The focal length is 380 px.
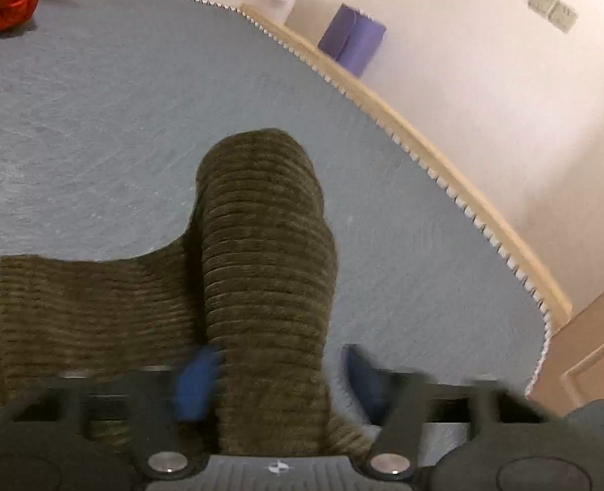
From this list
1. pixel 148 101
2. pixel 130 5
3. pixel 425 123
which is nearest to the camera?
pixel 148 101

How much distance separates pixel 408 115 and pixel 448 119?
0.168 meters

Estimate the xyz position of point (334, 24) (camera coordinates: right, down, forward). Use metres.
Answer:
(0.132, -0.842, 1.255)

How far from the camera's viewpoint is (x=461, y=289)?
527mm

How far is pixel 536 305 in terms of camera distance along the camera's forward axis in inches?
25.66

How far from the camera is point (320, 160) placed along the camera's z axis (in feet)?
1.946

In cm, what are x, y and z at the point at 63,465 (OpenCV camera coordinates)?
(-4.1, 3.8, 4.8)

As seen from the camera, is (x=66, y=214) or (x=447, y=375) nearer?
(x=66, y=214)

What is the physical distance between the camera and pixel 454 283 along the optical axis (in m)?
0.529

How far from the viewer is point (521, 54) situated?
992mm

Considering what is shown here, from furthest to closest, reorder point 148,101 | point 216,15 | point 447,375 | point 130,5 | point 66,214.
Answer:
1. point 216,15
2. point 130,5
3. point 148,101
4. point 447,375
5. point 66,214

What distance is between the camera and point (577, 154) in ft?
3.101

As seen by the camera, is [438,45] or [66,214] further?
[438,45]

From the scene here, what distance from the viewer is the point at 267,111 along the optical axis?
2.104 feet

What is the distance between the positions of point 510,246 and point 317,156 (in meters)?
0.487

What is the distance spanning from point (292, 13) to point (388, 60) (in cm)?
48.7

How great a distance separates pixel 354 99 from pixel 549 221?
0.749 m

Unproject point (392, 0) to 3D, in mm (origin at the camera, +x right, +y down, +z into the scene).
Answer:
(379, -992, 1260)

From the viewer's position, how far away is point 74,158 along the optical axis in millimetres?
336

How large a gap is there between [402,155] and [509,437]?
2.714ft

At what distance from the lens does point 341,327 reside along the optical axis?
35.4cm

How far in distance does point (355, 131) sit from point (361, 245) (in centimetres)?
39.2

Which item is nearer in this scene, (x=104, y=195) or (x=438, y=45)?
(x=104, y=195)
